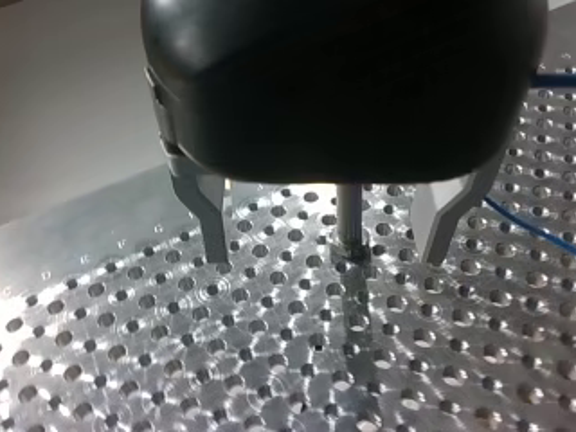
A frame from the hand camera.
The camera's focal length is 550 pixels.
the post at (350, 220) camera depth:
9.7 inches.
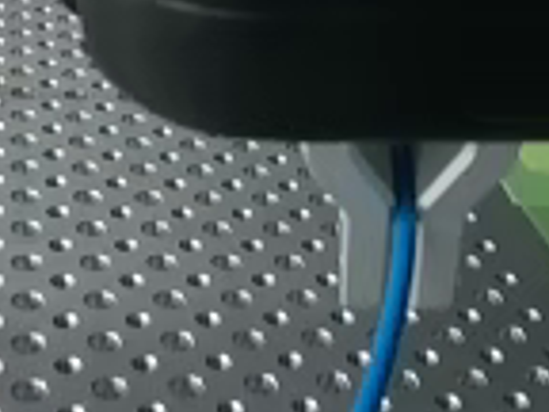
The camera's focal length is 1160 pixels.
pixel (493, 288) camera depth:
14.2 inches.
